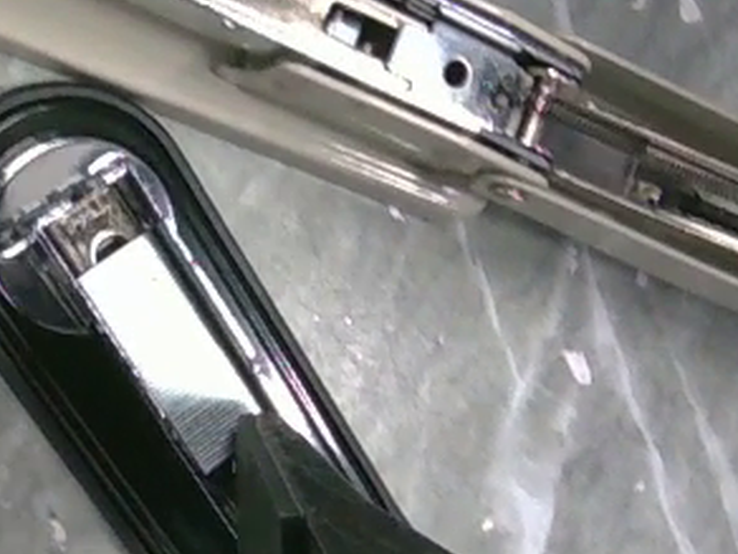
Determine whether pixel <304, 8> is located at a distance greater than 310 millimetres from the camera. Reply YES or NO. NO
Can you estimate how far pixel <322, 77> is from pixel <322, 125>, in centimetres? The distance is about 2.1 centimetres.
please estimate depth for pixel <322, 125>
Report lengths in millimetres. Pixel <322, 125> sits about 174 millimetres away.
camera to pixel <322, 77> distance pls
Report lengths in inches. Its depth is about 6.0 inches.
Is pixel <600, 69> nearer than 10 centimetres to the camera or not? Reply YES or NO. NO
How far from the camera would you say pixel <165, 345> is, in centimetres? Looks like 15.7 centimetres.
